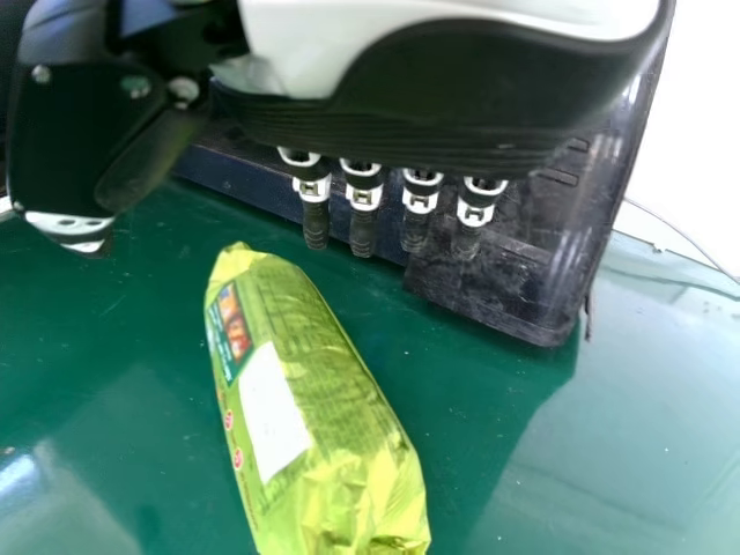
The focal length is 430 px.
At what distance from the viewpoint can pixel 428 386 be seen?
0.600 ft

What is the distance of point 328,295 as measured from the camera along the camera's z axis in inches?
9.01

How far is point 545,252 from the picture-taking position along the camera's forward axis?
19.5cm

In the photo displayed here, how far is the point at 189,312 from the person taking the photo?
7.82 inches

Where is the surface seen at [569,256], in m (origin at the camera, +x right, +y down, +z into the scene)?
(0.078, -0.007, 0.192)

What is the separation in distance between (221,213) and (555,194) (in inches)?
8.71

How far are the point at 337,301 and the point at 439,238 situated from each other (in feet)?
0.208

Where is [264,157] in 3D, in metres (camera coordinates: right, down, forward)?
(-0.094, -0.078, 0.281)

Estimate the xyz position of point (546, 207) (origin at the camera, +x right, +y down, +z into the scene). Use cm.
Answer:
(6.6, -2.9, 19.0)

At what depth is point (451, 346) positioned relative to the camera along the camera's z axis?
20.9 cm

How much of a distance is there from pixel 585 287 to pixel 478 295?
0.173 ft

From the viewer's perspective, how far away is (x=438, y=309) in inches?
9.27

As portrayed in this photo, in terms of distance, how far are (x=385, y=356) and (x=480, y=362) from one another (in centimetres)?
4.6

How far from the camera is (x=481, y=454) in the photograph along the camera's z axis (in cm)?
15.6

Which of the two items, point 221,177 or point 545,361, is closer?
point 545,361

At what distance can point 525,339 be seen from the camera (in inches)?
8.23

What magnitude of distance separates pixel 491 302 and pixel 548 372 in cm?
4.5

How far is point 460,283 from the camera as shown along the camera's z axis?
0.703 feet

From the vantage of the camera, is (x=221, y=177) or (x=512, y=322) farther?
(x=221, y=177)

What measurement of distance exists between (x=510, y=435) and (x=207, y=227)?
22.3cm
